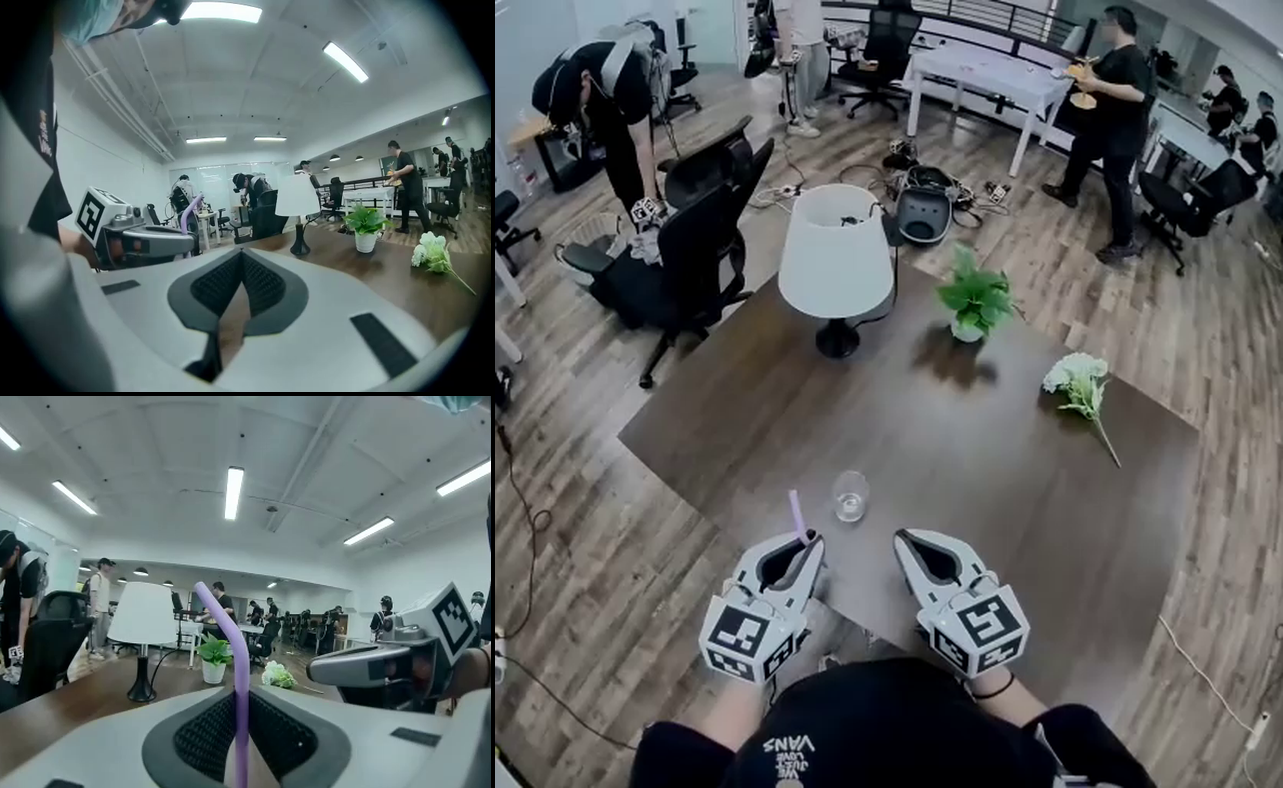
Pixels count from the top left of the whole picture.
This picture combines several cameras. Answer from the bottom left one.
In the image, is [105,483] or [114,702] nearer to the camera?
[114,702]

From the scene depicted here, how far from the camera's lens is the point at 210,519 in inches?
161.41

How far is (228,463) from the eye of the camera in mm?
2605

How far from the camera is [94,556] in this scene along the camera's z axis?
3.494 meters

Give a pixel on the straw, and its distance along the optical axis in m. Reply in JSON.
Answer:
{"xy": [239, 646], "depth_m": 0.099}

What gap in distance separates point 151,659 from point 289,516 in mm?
4353

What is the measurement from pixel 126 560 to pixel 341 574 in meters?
6.017

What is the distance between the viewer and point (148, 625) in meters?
0.408

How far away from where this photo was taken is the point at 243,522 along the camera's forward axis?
13.927 ft

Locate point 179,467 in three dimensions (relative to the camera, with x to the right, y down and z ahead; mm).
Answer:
(-1278, -2505, 2718)

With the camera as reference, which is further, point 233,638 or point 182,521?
point 182,521

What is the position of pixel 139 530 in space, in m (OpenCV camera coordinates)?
(-2.770, -1.696, 3.779)

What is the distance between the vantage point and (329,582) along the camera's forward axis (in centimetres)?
445.2

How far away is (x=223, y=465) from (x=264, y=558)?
233.6 cm

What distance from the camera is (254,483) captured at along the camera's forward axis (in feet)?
9.978

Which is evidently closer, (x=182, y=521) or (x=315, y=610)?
(x=182, y=521)

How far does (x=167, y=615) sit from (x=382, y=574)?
5.085 m

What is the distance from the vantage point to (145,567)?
193.29 inches
